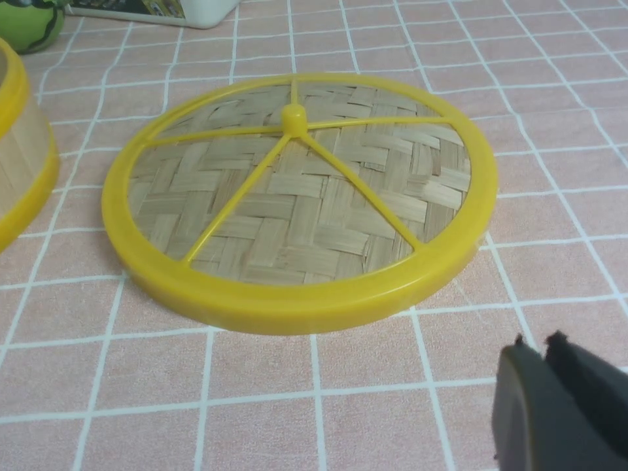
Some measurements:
Is pixel [106, 374] more remote from the camera than pixel [600, 125]? Write 1 for yes and 0 for no. 0
How far would I have to move to get from pixel [106, 374] to pixel [277, 86] in a straight line? 22.7 cm.
What distance separates pixel [390, 377] from pixel [227, 318]? 8.2 cm.
Depth estimate for pixel [227, 318], please. 28.4 cm.
Give me the direct distance from pixel [600, 125] to pixel [528, 218]. 10.8 cm.
